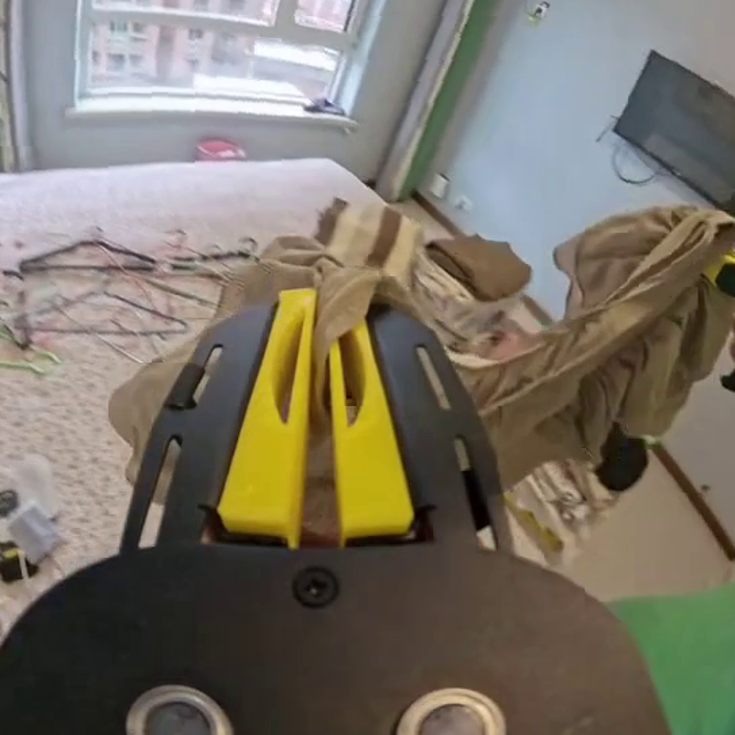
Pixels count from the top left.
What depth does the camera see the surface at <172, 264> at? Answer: 100.3 centimeters
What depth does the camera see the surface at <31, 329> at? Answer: 71.0 centimeters
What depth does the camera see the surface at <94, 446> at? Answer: 66.2 centimeters
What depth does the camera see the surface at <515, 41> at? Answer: 190.8 centimeters
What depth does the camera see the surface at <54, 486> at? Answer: 57.8 centimeters
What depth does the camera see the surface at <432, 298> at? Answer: 108.0 centimeters
